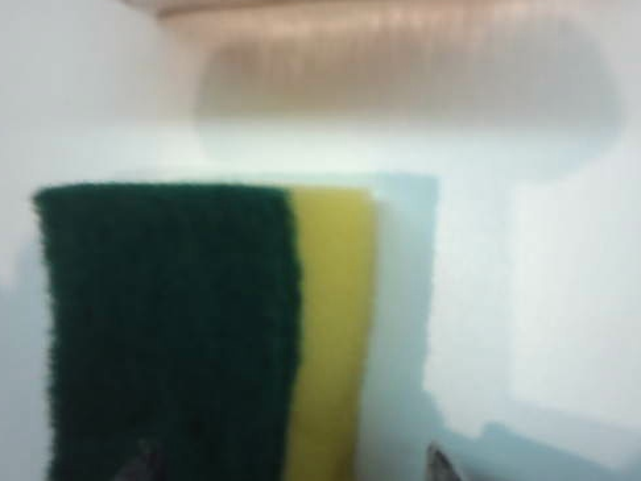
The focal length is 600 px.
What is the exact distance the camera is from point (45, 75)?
191 millimetres

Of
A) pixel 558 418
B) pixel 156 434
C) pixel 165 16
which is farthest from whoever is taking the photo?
pixel 165 16

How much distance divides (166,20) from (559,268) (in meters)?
0.114

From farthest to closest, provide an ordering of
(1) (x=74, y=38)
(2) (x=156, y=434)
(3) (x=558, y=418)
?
(1) (x=74, y=38), (2) (x=156, y=434), (3) (x=558, y=418)

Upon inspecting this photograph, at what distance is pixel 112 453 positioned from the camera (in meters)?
0.130

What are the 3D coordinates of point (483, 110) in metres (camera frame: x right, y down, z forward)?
(0.029, -0.023, 0.106)

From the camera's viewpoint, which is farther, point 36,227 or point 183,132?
point 36,227

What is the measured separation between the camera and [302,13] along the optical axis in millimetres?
127

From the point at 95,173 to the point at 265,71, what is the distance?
0.226ft

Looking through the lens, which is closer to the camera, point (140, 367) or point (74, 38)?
point (140, 367)

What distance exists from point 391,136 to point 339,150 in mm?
13

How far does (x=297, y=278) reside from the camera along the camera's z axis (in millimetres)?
107

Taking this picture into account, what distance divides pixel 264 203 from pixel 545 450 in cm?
6.4

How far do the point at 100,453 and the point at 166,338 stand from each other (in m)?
0.035

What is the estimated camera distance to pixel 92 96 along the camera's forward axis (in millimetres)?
176

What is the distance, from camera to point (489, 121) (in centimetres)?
10.5

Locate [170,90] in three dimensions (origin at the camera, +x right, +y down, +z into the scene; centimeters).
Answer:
(-3.8, -3.9, 15.6)

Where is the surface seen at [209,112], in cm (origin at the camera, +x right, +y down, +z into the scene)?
(-2.7, -3.1, 14.8)

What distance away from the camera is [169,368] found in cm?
11.8

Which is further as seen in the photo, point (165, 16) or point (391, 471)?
point (165, 16)

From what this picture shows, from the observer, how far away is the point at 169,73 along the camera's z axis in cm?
15.6

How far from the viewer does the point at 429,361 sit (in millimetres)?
115

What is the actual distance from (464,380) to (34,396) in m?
0.151
